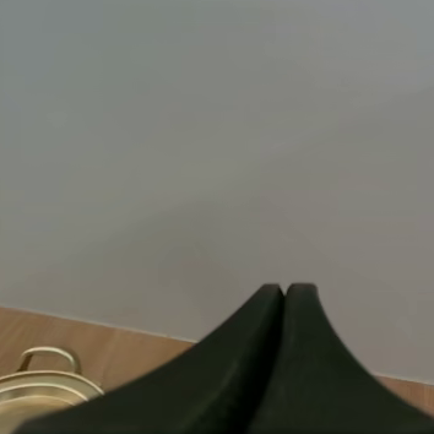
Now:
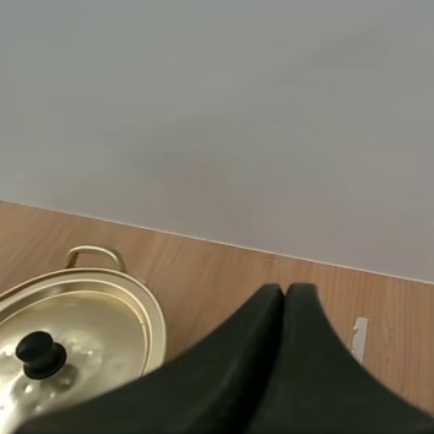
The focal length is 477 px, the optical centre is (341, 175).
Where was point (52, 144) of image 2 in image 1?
[15, 241]
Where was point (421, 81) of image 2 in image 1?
[374, 186]
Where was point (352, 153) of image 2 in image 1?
[312, 251]
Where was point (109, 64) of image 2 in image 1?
[82, 167]
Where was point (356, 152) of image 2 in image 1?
[316, 250]
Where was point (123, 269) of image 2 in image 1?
[78, 370]
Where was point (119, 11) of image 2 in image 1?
[96, 121]
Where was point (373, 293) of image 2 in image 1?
hidden
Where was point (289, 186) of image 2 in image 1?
[252, 282]
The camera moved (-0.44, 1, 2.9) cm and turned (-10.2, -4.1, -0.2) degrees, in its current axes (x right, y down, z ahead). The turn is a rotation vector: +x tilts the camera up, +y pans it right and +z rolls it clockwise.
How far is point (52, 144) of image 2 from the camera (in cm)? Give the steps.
In image 1: (15, 241)
Lens distortion: too large to triangulate
Depth: about 47.4 cm
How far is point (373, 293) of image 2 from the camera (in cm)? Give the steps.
In image 1: hidden, so can't triangulate
Depth: about 50.3 cm
